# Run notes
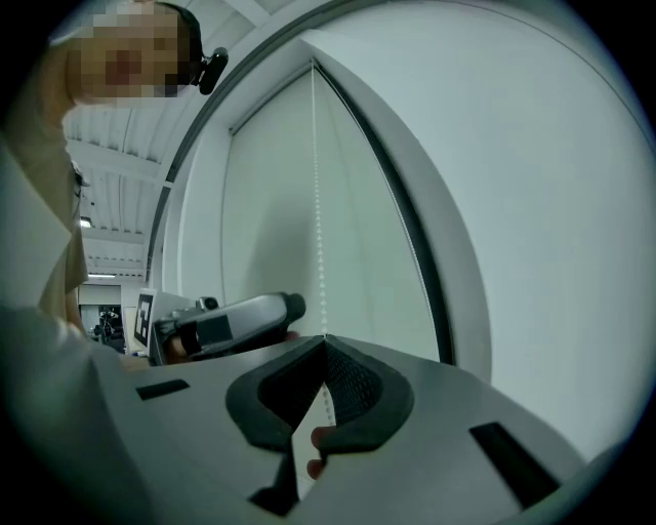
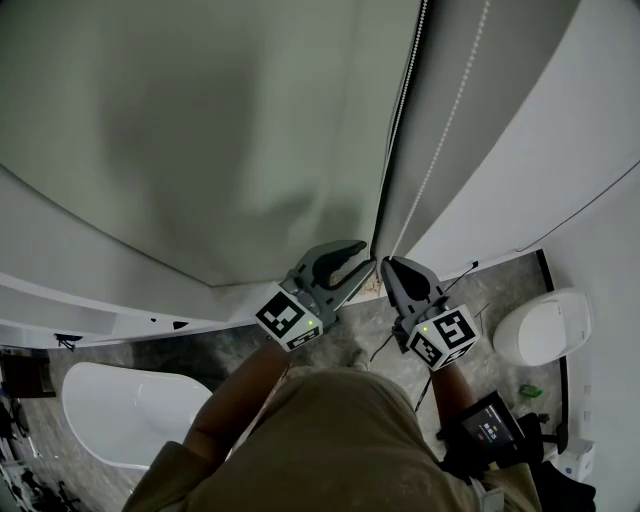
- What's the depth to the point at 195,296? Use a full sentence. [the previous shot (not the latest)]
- The picture puts the point at 195,296 at a depth of 21.8 inches.
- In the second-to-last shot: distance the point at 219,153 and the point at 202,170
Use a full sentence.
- The real-world distance between the point at 219,153 and the point at 202,170 is approximately 10.0 inches.
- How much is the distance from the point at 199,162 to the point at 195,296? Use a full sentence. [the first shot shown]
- Going straight from the point at 199,162 to the point at 195,296 covers 31.1 inches.
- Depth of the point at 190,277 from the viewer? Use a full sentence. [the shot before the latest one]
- The point at 190,277 lies at roughly 22.0 inches from the camera.
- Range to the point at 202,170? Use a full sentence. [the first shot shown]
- The point at 202,170 lies at roughly 27.8 inches from the camera.
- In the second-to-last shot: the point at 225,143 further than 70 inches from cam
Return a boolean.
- False
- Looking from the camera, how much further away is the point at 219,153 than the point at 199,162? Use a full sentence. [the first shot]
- Along the optical axis, the point at 219,153 is offset behind the point at 199,162 by 5.8 inches.
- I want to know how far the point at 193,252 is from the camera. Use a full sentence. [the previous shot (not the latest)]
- The point at 193,252 sits 23.6 inches from the camera.
